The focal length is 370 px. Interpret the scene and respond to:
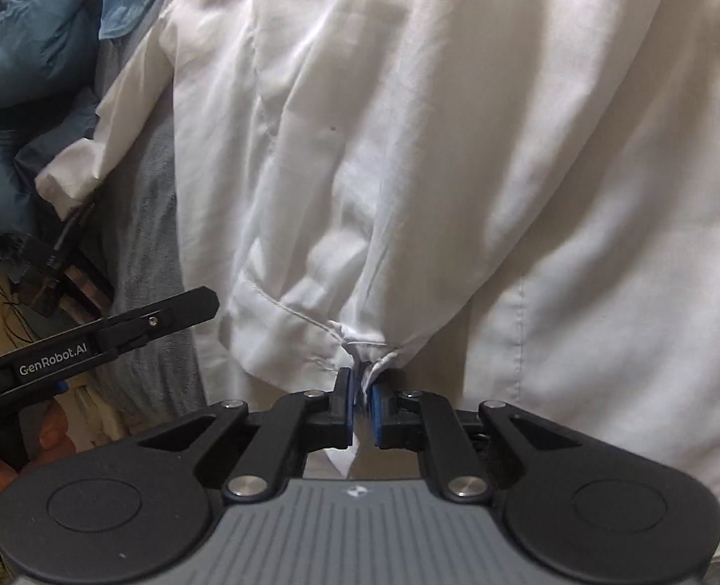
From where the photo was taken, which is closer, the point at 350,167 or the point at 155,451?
the point at 155,451

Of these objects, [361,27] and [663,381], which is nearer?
[663,381]

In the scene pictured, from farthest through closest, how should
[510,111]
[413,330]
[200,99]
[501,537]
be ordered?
[200,99]
[413,330]
[510,111]
[501,537]

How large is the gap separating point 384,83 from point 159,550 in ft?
0.57

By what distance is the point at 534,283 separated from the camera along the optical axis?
117 mm

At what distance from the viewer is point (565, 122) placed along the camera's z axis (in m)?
0.09

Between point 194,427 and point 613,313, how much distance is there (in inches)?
5.34

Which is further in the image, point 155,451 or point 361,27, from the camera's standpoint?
point 361,27

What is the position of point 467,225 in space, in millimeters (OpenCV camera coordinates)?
(35, -22, 116)

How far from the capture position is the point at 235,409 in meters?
0.08

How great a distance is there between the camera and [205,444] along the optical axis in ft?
0.22

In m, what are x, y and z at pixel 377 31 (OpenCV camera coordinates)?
(0.008, -0.118, 0.139)

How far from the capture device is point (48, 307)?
1.388 ft

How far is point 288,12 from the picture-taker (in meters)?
0.17

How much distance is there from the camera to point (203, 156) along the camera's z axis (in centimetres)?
22.3

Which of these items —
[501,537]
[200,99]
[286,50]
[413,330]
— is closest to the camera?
[501,537]

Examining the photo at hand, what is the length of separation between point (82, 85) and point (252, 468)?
0.69 m

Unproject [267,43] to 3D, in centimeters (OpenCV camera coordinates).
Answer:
(-5.2, -14.2, 17.4)

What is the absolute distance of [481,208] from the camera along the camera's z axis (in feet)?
0.37

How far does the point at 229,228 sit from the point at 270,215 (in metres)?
0.07

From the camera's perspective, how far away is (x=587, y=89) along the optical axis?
0.275ft

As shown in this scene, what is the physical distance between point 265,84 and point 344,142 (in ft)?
0.24

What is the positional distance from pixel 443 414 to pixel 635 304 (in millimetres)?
85
